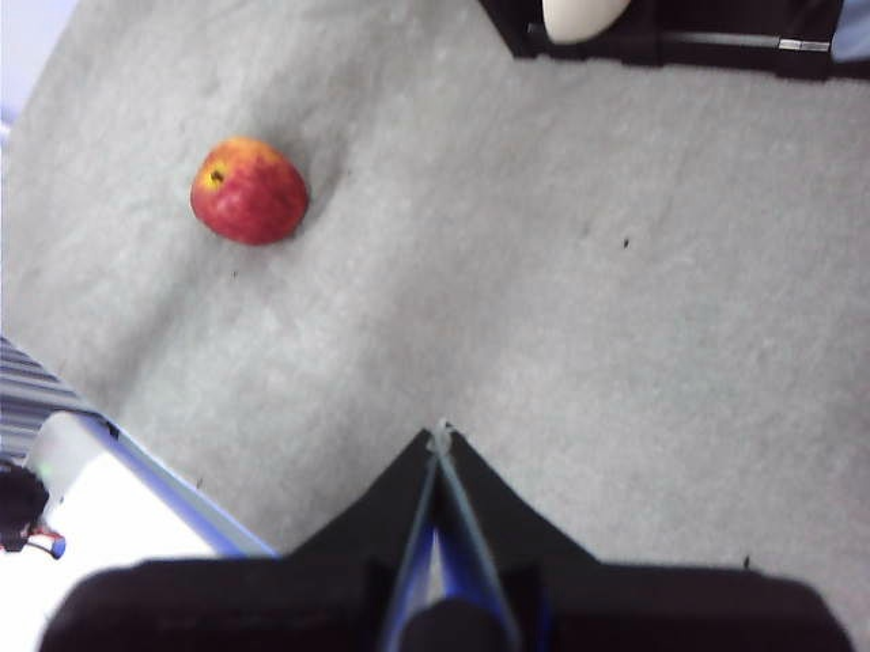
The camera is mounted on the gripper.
How far is the apple at 249,196 from where the fingertips are, in centimetres?
=> Around 32.7 cm to the apple at 249,196.
